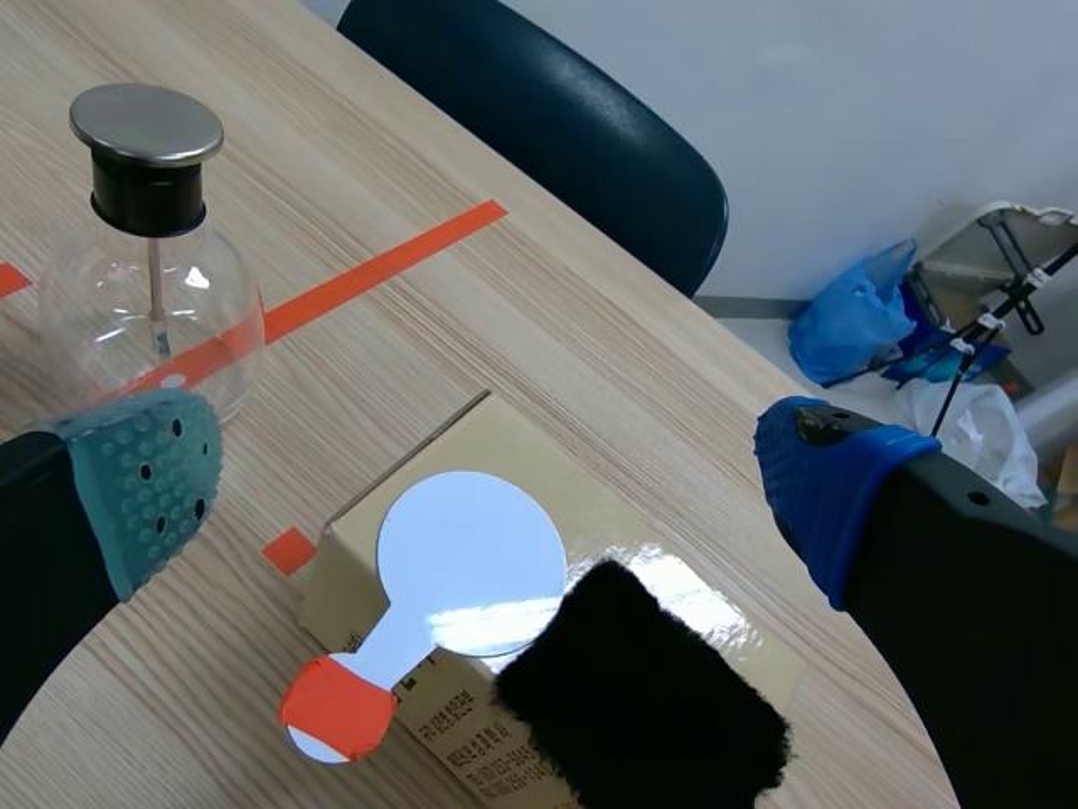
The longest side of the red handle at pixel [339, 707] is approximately 3.1 centimetres.
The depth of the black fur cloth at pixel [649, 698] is 22.1 centimetres.
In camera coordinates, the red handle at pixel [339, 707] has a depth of 19.2 centimetres.
